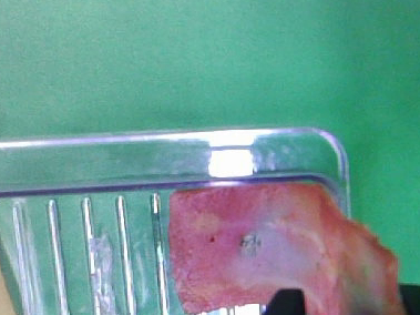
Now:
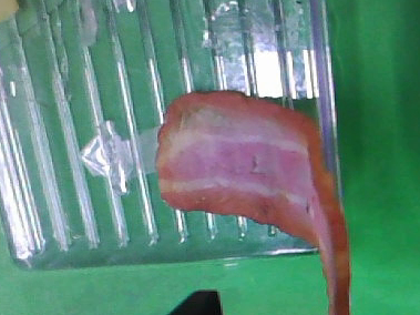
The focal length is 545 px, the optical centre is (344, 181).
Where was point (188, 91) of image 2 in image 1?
out of view
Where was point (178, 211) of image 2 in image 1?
out of view
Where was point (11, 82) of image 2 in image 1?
out of view
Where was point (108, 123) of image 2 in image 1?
out of view
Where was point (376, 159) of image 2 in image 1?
out of view
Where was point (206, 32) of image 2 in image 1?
out of view
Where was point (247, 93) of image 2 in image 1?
out of view
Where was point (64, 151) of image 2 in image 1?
out of view
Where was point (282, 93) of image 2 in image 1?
out of view
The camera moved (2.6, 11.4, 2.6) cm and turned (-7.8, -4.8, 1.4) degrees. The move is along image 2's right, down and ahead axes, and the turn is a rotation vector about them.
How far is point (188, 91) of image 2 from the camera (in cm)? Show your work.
Match in image 1: out of view, so can't triangulate
Depth by eye ≈ 18.7 cm
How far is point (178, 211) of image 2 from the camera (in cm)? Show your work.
Match in image 1: out of view, so can't triangulate
Depth by eye ≈ 19.8 cm
